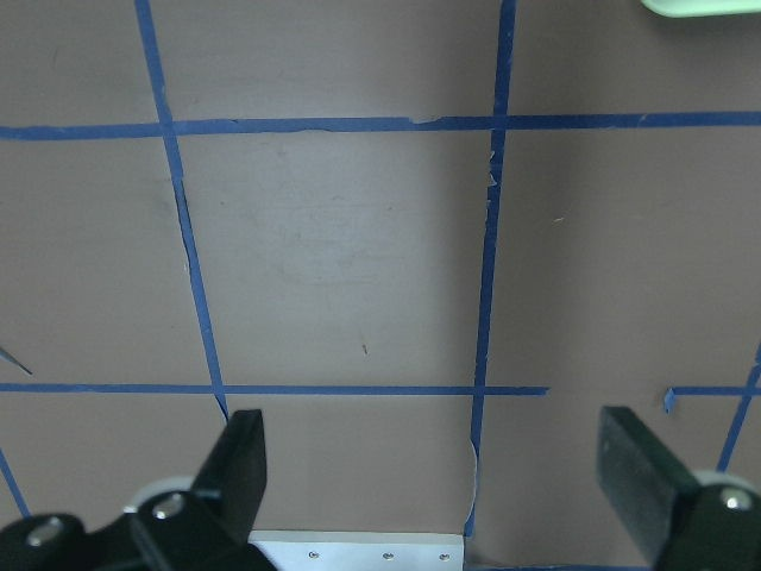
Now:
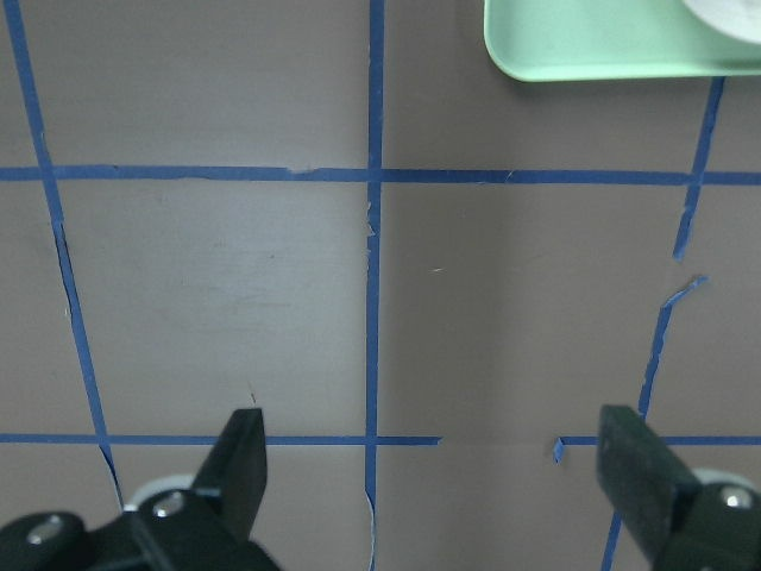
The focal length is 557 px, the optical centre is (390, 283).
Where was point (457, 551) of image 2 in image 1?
[557, 496]
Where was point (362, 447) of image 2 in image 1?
[469, 397]
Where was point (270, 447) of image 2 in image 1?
[380, 399]
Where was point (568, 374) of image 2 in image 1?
[686, 325]
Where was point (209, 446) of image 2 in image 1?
[320, 396]
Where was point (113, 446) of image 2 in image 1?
[228, 396]
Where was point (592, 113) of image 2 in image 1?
[738, 49]
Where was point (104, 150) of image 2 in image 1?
[224, 103]
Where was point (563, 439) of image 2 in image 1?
[674, 389]
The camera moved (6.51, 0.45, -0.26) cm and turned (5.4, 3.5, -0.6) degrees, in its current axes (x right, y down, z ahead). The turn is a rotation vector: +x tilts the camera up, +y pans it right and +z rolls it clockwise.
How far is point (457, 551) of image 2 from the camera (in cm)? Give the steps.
Match in image 1: (557, 496)
Lens distortion: small
Without the rotation = (557, 496) rotated by (-5.4, -3.5, 0.6) degrees = (524, 556)
Disparity in x = 524 − 457 = 67 px
Pixels from centre = 524 − 390 = 134 px
Depth = (focal length × move right − pixels from centre × move ahead) / disparity = (557 × 6.51 − 134 × (-0.26)) / 67 = (3626.07 − (-34.84)) / 67 = 3660.91 / 67 = 54.6 cm
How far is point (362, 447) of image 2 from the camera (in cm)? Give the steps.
Match in image 1: (469, 397)
Lens distortion: small
Without the rotation = (469, 397) rotated by (-5.4, -3.5, 0.6) degrees = (435, 453)
Disparity in x = 435 − 362 = 73 px
Pixels from centre = 435 − 390 = 45 px
Depth = (focal length × move right − pixels from centre × move ahead) / disparity = (557 × 6.51 − 45 × (-0.26)) / 73 = (3626.07 − (-11.7)) / 73 = 3637.77 / 73 = 49.8 cm
